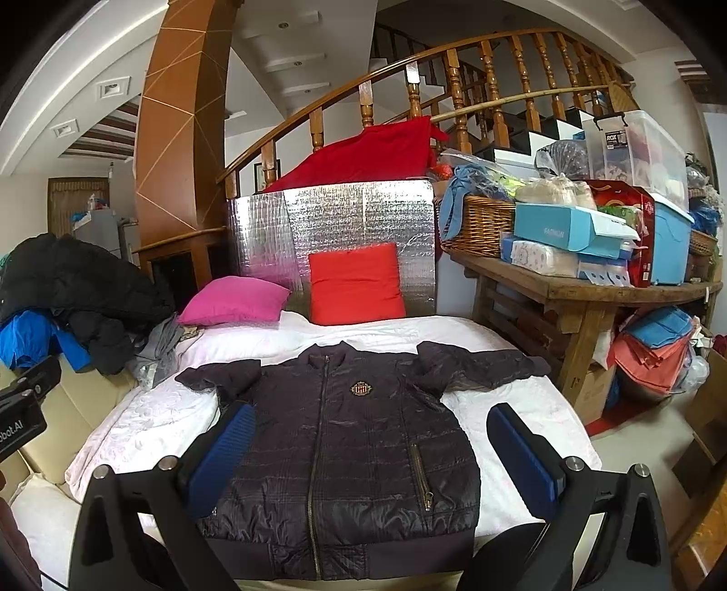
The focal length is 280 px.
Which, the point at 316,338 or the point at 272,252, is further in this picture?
the point at 272,252

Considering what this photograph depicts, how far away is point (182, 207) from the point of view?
0.98 metres

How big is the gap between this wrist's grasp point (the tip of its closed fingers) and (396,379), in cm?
54.7

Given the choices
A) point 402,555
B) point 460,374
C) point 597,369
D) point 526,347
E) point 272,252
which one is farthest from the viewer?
point 272,252

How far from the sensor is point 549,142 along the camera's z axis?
45.37 inches

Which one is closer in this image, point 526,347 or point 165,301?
point 165,301

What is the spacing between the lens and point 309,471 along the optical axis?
0.41m

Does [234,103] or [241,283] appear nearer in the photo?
[241,283]

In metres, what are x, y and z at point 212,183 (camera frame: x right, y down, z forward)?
(-0.778, -0.684, 1.119)

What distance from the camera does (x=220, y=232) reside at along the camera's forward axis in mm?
1195

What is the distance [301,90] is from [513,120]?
10.104 ft

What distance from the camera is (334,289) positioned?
1210 millimetres

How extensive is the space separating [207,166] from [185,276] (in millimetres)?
551

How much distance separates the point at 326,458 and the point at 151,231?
4.272 ft

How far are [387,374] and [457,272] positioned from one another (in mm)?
890

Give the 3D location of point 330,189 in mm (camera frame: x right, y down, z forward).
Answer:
(-177, -607, 1197)

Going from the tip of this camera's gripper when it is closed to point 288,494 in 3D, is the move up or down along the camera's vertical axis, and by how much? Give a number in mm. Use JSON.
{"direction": "down", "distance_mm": 231}

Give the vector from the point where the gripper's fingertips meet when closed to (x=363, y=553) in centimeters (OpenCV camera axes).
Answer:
(-0.8, 29.9, 16.9)

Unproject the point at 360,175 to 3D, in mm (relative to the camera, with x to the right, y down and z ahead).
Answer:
(-36, -678, 1185)

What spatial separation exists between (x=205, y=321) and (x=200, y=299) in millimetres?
84

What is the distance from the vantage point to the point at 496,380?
0.62 metres

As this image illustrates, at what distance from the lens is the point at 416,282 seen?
4.504ft

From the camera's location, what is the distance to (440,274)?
138.5 cm

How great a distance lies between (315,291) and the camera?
4.003 ft

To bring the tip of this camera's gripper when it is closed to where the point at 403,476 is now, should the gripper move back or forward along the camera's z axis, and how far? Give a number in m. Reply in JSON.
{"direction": "forward", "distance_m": 0.272}

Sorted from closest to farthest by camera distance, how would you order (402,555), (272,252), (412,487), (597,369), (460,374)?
1. (402,555)
2. (412,487)
3. (460,374)
4. (597,369)
5. (272,252)

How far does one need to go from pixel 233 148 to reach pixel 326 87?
1893 millimetres
